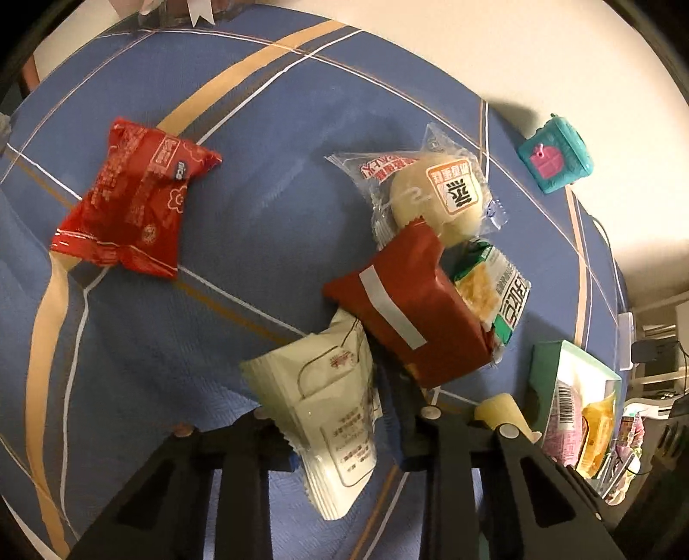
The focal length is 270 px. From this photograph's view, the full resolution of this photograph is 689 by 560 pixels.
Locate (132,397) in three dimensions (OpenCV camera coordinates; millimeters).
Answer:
(-103, 50, 91)

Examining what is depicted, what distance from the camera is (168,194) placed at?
94 mm

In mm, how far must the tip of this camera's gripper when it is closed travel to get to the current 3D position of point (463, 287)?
79

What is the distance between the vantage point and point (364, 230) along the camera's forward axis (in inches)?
5.86

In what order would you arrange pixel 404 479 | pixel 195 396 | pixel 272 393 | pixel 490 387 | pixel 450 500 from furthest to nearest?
1. pixel 490 387
2. pixel 404 479
3. pixel 195 396
4. pixel 272 393
5. pixel 450 500

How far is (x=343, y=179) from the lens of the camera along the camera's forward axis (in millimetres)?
152

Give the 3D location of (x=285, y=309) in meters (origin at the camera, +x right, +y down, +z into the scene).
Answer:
(-0.028, 0.007, 0.126)

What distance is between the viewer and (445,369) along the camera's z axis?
0.391ft

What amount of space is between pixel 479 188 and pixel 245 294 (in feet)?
0.444

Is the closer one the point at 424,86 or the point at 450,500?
the point at 450,500

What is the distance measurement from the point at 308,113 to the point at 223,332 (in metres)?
0.157

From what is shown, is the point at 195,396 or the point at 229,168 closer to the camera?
the point at 195,396

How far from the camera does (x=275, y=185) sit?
13.8 centimetres

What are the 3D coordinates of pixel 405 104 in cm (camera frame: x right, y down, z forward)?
(5.6, -17.5, 19.1)

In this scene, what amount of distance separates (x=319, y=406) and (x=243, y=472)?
1.22 inches

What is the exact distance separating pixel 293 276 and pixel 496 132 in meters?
0.307

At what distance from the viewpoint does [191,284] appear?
113 mm

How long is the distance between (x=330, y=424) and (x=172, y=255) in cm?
10.2

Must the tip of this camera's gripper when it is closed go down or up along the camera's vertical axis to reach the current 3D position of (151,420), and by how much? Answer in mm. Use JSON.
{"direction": "down", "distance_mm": 25}

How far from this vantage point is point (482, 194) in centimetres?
12.5

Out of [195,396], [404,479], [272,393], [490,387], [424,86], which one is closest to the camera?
[272,393]

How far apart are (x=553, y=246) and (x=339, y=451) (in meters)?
0.297

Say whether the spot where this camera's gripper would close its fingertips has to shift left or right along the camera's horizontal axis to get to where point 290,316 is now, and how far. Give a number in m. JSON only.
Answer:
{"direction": "left", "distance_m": 0.026}

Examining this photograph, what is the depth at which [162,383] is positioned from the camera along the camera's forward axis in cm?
9.9

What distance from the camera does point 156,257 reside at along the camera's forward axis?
0.330 ft

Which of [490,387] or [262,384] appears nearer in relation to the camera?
[262,384]

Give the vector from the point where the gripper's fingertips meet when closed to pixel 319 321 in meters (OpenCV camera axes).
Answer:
(-0.012, -0.022, -0.001)
